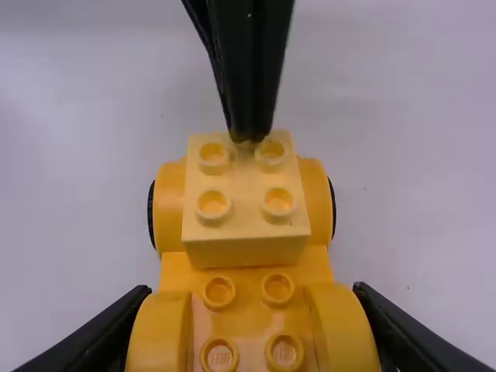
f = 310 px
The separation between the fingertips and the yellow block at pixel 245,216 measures 31 millimetres.
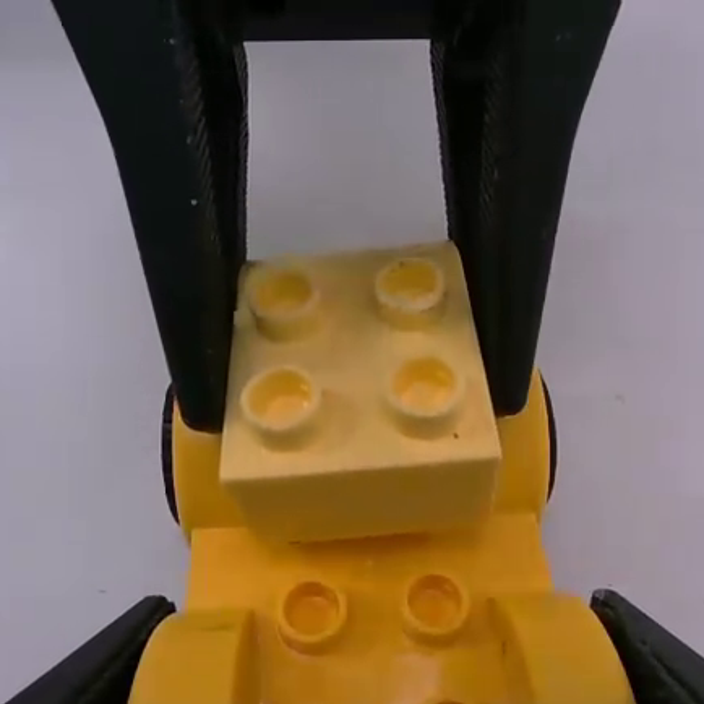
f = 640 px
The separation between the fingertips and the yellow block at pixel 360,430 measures 35 millimetres.
